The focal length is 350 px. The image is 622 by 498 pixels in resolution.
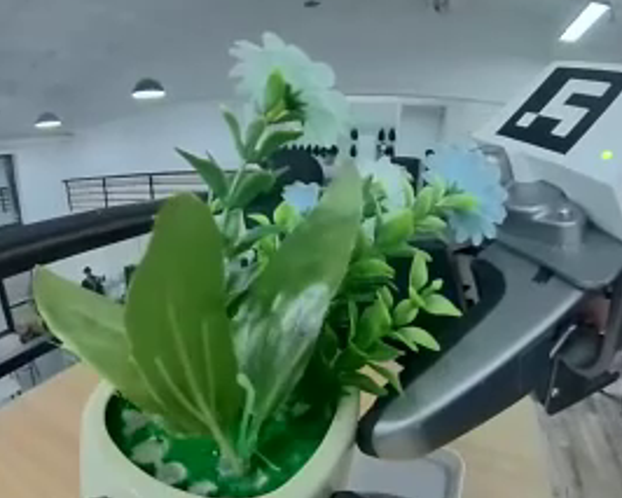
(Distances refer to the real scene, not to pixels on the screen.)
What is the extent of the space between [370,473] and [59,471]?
0.400m

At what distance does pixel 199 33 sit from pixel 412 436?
22.264 ft

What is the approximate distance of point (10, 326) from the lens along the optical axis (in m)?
6.278

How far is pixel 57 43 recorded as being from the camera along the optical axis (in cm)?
443.5

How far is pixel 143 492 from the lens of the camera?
65mm

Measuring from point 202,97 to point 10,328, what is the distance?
684.0 centimetres

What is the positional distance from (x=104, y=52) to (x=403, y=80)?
4936 millimetres

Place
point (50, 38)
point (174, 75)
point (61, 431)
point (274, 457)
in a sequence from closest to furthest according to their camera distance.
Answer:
1. point (274, 457)
2. point (61, 431)
3. point (50, 38)
4. point (174, 75)

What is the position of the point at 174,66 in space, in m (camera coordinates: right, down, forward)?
(-2.223, -3.325, 5.806)

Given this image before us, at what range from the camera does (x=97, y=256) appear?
6936 mm

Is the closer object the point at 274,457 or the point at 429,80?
the point at 274,457

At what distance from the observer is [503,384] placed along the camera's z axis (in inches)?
4.56

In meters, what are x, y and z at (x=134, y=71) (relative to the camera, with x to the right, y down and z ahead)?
(-3.041, -3.454, 5.888)

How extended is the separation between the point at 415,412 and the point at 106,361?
9.9 centimetres

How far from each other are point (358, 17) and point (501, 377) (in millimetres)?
6253

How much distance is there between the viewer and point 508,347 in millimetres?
118

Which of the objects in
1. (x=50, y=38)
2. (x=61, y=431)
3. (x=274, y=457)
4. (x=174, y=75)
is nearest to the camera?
(x=274, y=457)

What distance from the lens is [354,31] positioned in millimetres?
5328

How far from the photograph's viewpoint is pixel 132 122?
6408 millimetres

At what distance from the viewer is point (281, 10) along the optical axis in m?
5.292

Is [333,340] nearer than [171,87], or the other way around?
[333,340]

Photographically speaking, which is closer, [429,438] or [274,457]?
[274,457]

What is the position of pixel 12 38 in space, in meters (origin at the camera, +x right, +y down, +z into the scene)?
(-3.998, -3.386, 3.789)
